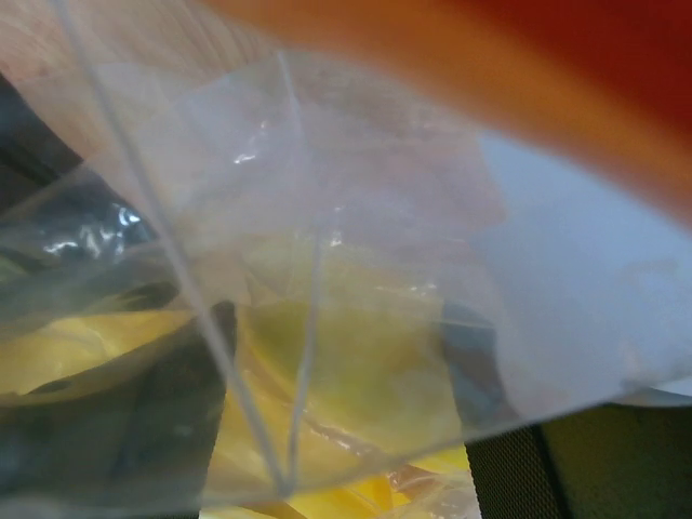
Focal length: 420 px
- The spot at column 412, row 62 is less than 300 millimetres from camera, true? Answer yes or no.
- yes
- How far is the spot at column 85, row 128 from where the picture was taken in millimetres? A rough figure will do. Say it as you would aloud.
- one hundred ninety-four millimetres
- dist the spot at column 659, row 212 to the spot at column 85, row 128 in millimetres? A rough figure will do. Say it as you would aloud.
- two hundred sixty-nine millimetres
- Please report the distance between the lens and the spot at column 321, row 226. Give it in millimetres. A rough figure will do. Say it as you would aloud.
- two hundred two millimetres
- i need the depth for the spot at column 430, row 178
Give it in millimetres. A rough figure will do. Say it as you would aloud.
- one hundred ninety-four millimetres
